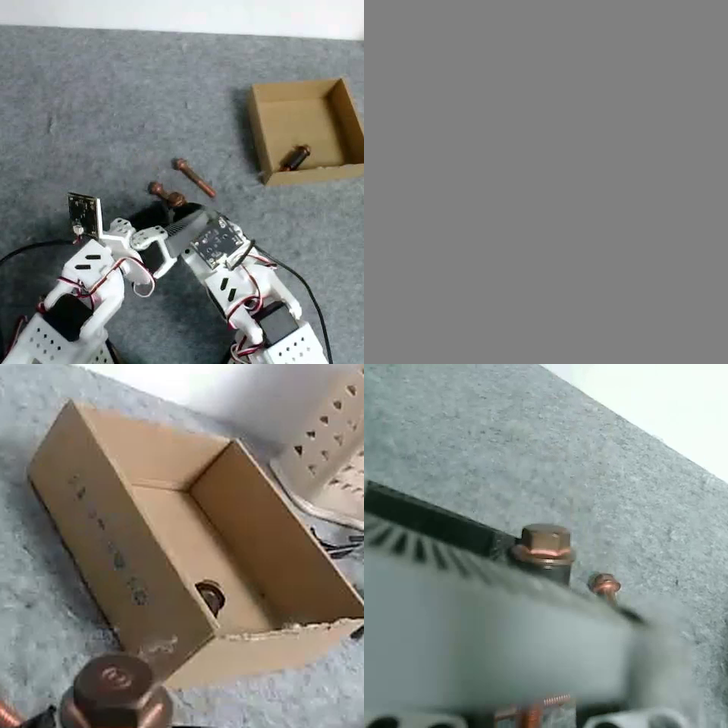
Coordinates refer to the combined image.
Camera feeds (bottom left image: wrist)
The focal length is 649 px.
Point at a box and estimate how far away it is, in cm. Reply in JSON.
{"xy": [112, 558], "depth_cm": 31.8}
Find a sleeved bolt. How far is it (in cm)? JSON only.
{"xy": [117, 717], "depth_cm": 10.9}
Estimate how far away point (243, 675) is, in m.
0.354
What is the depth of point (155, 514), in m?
0.416
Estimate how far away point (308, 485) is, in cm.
59.8
